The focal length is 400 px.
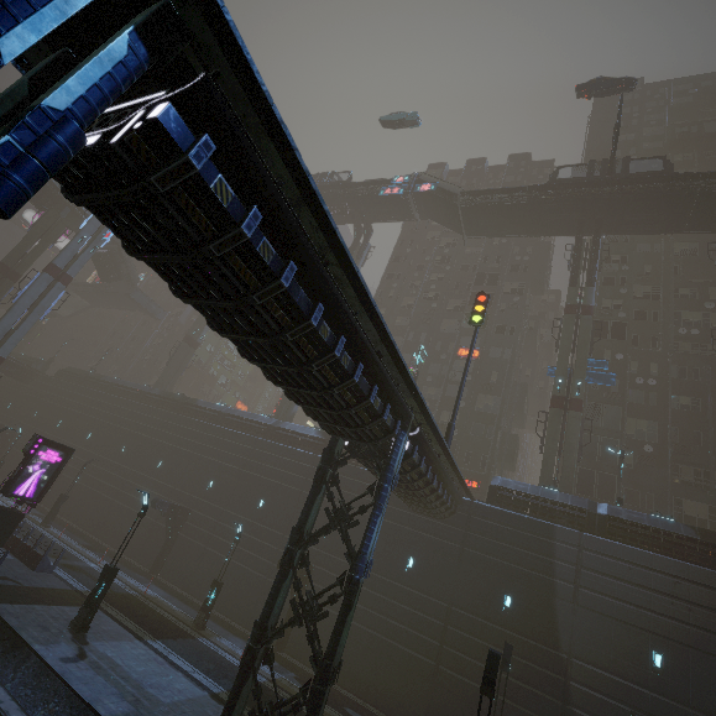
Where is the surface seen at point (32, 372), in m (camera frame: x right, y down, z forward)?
(-41.75, 1.83, 50.57)

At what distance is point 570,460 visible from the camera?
28357 mm

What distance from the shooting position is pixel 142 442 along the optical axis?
38197 mm

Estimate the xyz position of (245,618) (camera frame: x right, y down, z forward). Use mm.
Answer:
(-7459, 17202, 26499)

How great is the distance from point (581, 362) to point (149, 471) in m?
38.5

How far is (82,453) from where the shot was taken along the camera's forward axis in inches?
1591

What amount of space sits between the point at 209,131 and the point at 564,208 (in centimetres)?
3644

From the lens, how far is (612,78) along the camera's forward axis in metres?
32.4

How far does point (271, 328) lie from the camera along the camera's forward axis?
8.81 meters

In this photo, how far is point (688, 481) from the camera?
31.8 metres

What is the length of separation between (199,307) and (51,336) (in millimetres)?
90946

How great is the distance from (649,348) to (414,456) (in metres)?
32.9

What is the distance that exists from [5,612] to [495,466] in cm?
3381

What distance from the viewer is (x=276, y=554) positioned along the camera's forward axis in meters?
28.0

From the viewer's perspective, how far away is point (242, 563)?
28.4 meters

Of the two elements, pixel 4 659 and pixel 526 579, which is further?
pixel 526 579

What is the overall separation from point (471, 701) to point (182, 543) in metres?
22.2

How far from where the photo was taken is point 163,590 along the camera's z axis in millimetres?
27091

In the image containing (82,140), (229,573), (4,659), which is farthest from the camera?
(229,573)

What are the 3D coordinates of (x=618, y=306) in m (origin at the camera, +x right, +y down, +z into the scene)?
(25.56, -5.16, 38.85)

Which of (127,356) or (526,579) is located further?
(127,356)

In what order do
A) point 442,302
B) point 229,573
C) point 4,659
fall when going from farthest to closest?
point 442,302 → point 229,573 → point 4,659

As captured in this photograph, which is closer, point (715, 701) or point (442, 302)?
point (715, 701)
